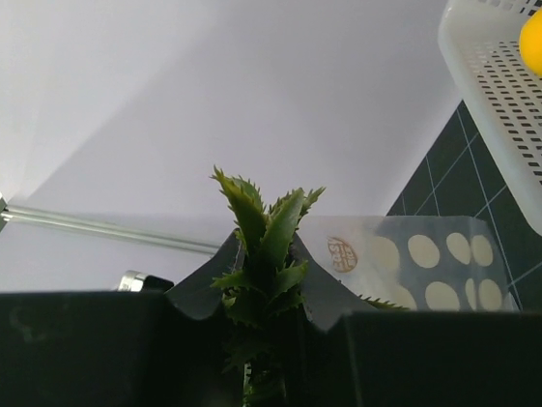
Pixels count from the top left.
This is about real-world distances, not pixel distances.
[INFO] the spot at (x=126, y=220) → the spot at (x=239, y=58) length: 22.9 inches
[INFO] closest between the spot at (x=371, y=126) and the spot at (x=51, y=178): the spot at (x=371, y=126)
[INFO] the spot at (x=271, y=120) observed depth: 26.6 inches
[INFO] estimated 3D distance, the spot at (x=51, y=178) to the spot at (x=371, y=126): 28.6 inches
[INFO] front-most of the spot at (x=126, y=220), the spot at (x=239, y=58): the spot at (x=239, y=58)
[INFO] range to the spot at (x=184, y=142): 29.2 inches
